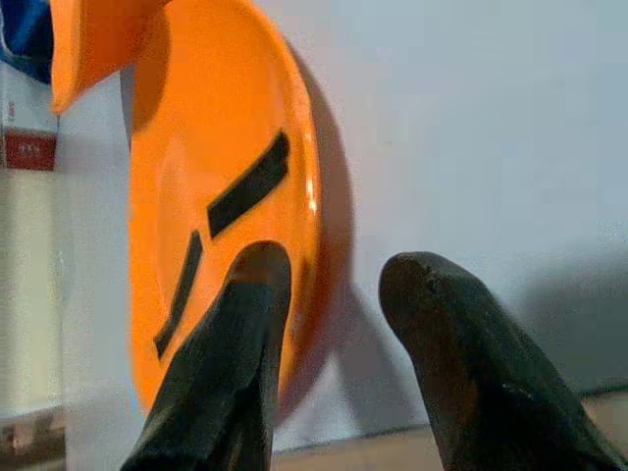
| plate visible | Y. |
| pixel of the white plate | White plate not found. |
